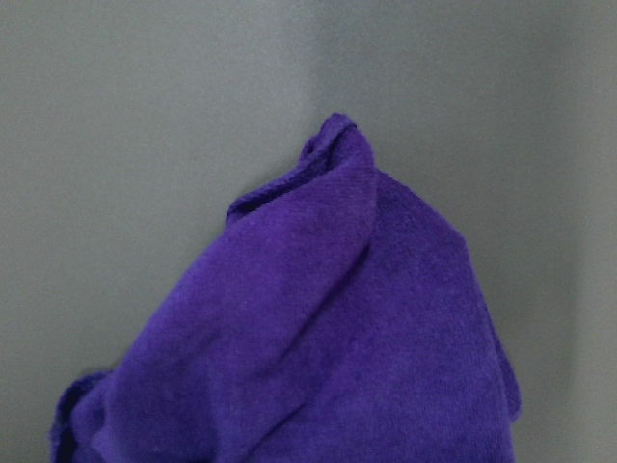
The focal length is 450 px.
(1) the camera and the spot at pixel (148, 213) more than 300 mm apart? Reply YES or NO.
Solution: NO.
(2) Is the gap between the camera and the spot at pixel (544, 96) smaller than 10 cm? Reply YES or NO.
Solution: NO.
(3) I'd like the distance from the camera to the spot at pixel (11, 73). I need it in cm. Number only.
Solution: 17.7
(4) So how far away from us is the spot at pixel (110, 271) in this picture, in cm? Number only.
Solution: 17.6
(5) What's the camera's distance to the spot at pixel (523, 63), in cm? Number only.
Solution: 17.9
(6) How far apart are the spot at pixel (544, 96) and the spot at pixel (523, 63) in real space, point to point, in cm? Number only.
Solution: 1.6
